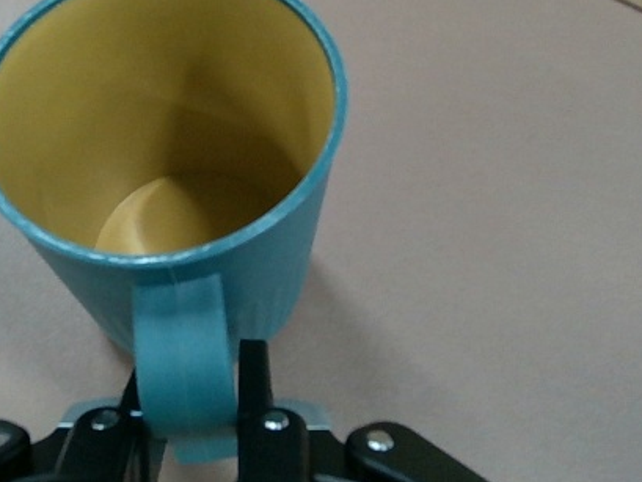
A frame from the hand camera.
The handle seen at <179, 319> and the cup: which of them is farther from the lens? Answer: cup
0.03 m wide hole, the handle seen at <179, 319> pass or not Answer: yep
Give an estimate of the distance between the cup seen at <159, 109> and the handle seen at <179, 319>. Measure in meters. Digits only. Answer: 0.089
